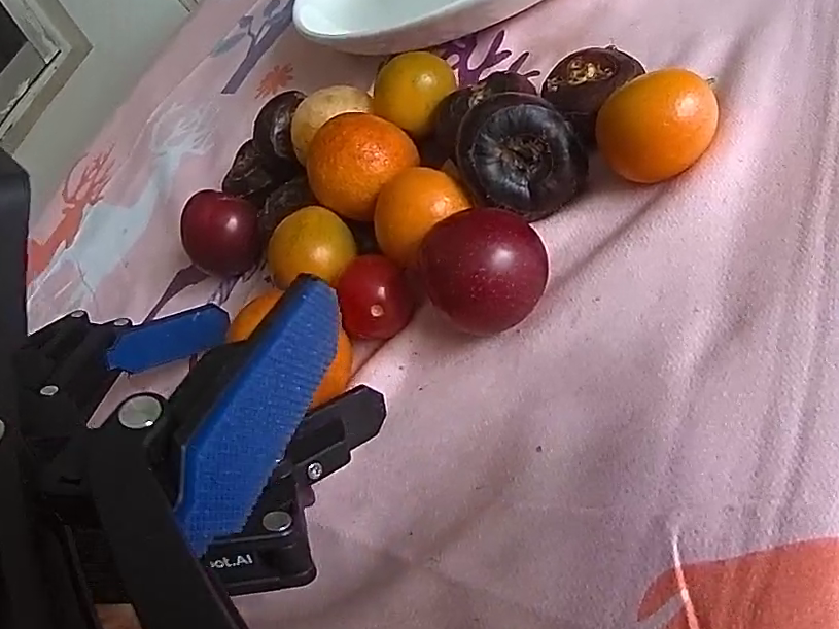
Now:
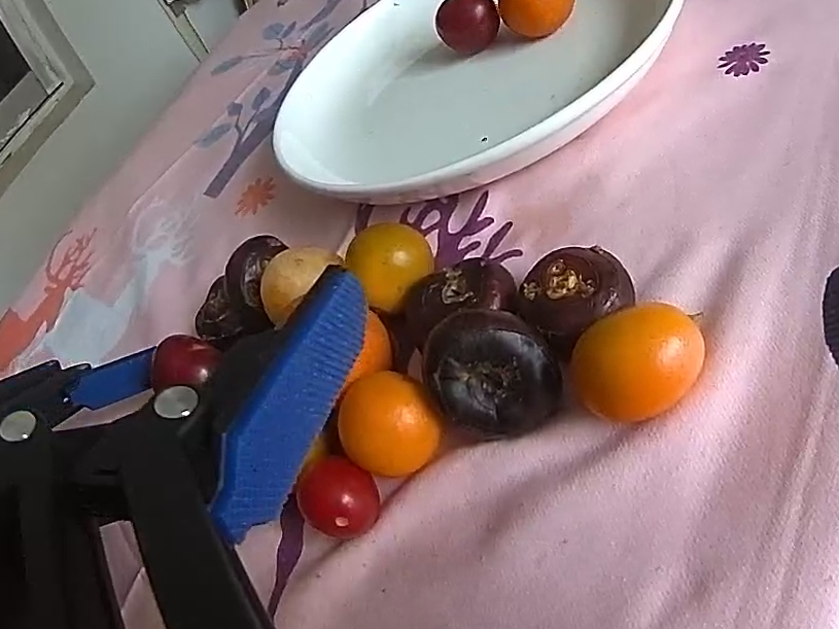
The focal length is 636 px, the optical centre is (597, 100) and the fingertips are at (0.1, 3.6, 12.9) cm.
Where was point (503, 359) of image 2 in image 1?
[533, 133]
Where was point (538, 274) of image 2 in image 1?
[559, 72]
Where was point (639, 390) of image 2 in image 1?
[662, 143]
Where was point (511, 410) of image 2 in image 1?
[542, 183]
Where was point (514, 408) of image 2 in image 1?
[545, 181]
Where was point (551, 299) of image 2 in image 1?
[572, 86]
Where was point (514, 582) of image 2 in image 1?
[552, 347]
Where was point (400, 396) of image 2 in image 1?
[435, 182]
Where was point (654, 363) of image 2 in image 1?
[673, 116]
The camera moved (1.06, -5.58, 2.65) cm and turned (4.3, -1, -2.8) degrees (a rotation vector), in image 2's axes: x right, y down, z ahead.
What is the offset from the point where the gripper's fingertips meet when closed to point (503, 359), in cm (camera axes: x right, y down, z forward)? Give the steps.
In image 1: (533, 133)
Lens distortion: too large to triangulate
Estimated depth ≈ 18.5 cm
Right of the camera ≈ -2.9 cm
Down from the camera ≈ 8.1 cm
Offset = (right, down, depth) − fingertips = (-2.9, 8.1, 18.5) − (0.1, 3.6, 12.9) = (-3.0, 4.5, 5.6) cm
If I closed now, would that point be between the fingertips? no
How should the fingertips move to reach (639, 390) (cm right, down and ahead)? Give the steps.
In image 1: (662, 143)
Lens distortion: too large to triangulate
Estimated depth ≈ 16.8 cm
Right of the camera ≈ 1.2 cm
Down from the camera ≈ 8.3 cm
Offset = (right, down, depth) − fingertips = (1.2, 8.3, 16.8) − (0.1, 3.6, 12.9) = (1.1, 4.7, 3.9) cm
If I closed now, would that point be between the fingertips? no
